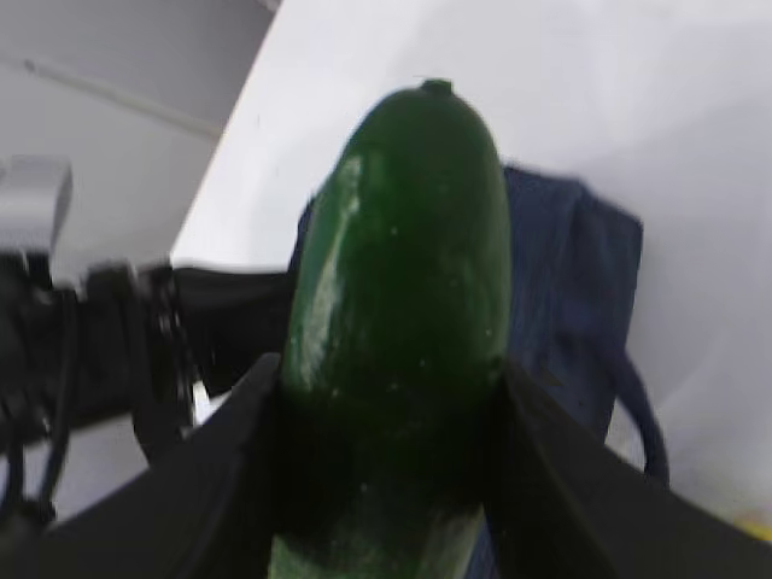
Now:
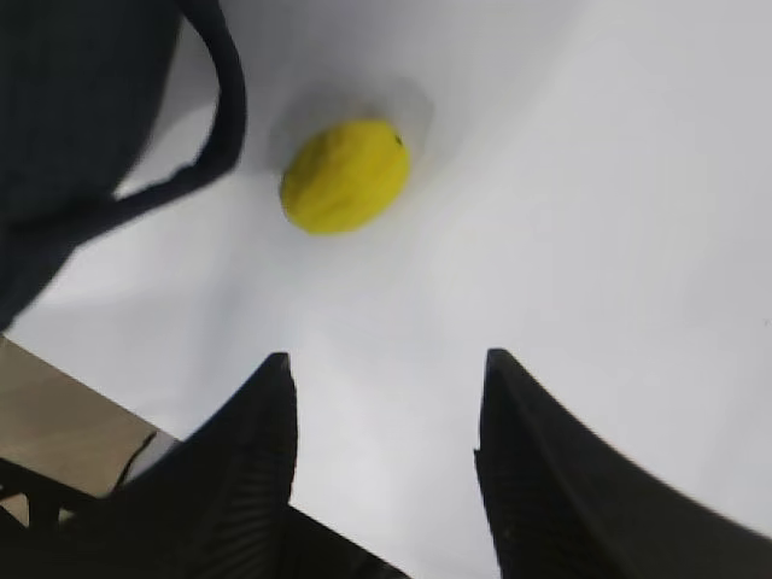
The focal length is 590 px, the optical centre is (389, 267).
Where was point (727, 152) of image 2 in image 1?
out of view
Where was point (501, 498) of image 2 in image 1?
on the gripper
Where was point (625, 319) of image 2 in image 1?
out of view
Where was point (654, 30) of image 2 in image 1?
out of view
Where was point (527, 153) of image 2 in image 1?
out of view
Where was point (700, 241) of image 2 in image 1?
out of view
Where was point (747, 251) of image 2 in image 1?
out of view
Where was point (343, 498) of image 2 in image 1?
out of view
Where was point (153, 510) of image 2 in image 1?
on the gripper
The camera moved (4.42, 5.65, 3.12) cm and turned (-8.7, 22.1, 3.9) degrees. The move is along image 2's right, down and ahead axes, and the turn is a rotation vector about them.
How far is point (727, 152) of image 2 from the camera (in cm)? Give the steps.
Same point in image 1: out of view, so can't triangulate
Depth: about 32.4 cm
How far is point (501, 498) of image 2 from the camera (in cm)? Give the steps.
Same point in image 1: it moves with the camera, so can't triangulate
Depth: about 10.1 cm
